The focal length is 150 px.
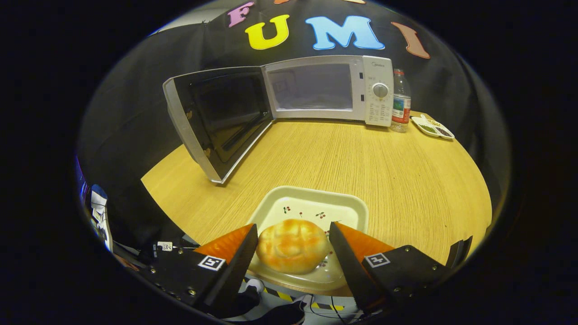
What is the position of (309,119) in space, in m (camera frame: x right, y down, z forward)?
(0.055, -0.183, 0.460)

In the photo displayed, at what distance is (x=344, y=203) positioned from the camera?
0.644 feet

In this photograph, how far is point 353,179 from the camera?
0.796 feet

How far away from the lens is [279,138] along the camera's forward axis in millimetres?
392

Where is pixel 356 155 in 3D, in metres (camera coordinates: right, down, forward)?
(0.132, -0.032, 0.291)

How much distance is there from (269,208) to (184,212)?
198 mm

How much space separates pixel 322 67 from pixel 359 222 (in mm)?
417

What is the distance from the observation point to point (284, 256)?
0.359 ft

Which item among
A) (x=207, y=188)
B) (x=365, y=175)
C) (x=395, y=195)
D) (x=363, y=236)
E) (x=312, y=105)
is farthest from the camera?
(x=312, y=105)

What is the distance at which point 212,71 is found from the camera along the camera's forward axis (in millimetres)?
177

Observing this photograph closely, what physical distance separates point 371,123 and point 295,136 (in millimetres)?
221

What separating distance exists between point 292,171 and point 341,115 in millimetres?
262

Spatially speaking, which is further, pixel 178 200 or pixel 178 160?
pixel 178 160

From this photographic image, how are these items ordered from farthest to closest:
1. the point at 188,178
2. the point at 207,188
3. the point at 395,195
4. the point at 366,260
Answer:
the point at 188,178 > the point at 207,188 > the point at 395,195 > the point at 366,260

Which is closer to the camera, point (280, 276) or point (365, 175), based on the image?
point (280, 276)

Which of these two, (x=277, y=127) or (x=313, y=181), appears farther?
(x=277, y=127)

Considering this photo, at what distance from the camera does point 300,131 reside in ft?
1.33

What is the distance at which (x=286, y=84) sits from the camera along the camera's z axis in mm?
383

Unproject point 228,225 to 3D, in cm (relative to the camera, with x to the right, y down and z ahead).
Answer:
(-10.4, 10.6, 20.4)

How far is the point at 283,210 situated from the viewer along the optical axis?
8.26 inches

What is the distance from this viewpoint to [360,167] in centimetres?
26.2

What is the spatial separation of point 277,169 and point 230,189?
0.10m

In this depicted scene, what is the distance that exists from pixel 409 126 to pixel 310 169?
1.281 feet
